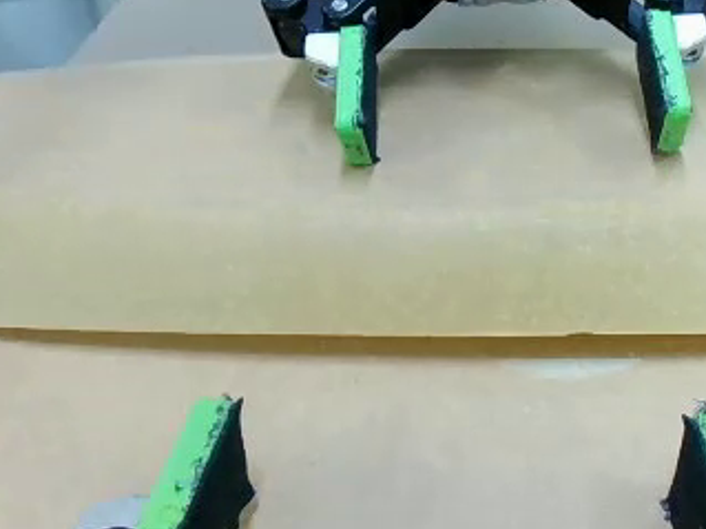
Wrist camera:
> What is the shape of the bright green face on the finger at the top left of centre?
It is a long, narrow and roughly rectangular strip.
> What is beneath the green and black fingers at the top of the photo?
A tan, sheet-like surface is beneath them.
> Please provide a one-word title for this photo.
Grippers
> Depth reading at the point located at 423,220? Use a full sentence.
From where the picture was taken, the point located at 423,220 is about 9 inches away.
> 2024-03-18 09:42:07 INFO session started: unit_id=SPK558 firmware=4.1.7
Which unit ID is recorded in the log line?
The recorded unit ID is SPK558.
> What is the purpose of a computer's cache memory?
Cache memory stores frequently used data so that the processor can access it more quickly.
